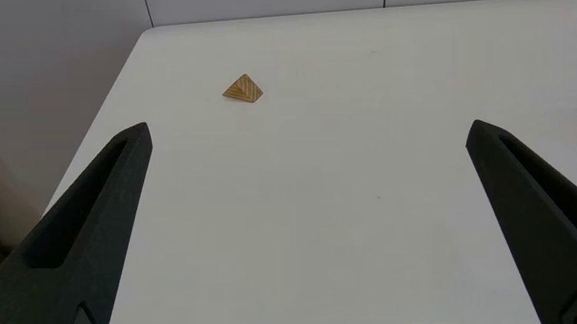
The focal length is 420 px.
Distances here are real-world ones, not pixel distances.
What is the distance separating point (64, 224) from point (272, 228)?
0.295m

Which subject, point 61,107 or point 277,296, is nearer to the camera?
point 277,296

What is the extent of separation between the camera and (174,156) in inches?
17.94

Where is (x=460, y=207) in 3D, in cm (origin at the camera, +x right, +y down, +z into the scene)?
(15.4, 4.1, 37.8)

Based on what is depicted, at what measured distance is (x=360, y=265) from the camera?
13.44 inches

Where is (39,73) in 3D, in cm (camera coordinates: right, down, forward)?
(-47.2, -16.8, 78.4)

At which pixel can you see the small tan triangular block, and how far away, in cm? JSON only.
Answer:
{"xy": [243, 89], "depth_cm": 52.5}

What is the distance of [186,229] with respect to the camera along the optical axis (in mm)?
379

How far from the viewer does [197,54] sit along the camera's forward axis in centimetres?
63.1

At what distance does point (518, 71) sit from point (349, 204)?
0.322 meters

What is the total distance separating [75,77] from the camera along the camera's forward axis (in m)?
0.793

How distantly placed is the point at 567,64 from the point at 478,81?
12.7 centimetres

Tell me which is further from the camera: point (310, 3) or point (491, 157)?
point (310, 3)

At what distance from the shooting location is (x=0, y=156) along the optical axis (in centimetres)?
92.3

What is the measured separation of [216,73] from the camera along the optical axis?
58.5cm

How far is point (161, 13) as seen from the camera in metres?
0.713

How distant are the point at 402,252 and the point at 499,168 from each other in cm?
25.2

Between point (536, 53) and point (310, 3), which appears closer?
point (536, 53)
